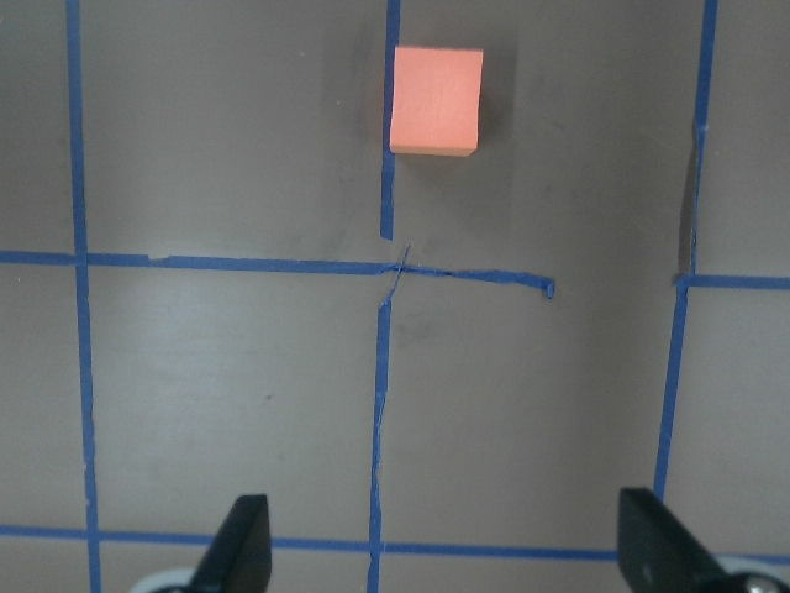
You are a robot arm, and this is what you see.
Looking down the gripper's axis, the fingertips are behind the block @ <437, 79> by 0.24 meters.
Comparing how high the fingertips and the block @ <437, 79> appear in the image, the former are lower.
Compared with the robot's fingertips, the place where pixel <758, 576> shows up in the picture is lower.
